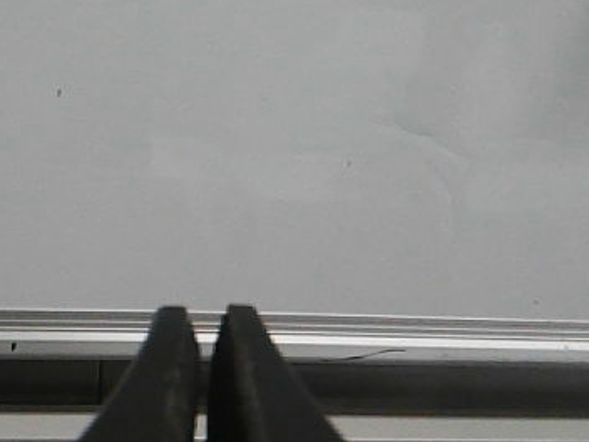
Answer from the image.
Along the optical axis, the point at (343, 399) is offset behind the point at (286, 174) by 5.1 cm.
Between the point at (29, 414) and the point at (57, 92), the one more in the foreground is the point at (57, 92).
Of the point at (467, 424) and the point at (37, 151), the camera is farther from the point at (467, 424).
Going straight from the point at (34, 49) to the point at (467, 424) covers 22.2 cm.
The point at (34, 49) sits 24.3 cm from the camera.
